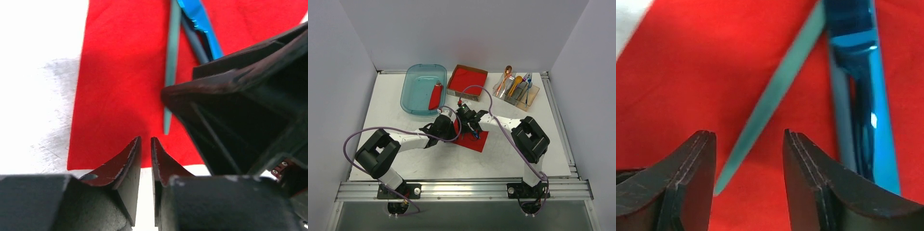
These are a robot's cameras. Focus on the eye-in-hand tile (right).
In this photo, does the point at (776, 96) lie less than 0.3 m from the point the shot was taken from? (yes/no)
yes

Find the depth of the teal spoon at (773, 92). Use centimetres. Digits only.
16.1

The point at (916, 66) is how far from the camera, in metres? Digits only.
0.153

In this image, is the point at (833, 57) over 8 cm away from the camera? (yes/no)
yes

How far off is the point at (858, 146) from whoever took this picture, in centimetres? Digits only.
16.3

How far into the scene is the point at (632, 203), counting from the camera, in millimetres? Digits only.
72

